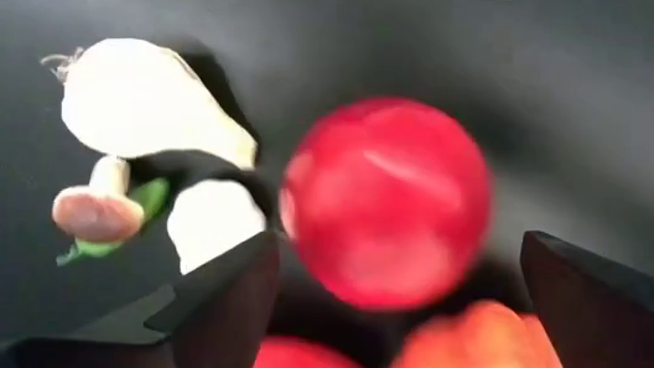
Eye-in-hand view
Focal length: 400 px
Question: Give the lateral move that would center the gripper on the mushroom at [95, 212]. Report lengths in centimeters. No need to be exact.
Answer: Roughly 11 centimeters to the left.

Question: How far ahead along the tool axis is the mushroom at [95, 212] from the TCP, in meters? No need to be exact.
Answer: 0.04 meters more.

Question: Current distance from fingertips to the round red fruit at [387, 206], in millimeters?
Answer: The round red fruit at [387, 206] is 16 millimeters away.

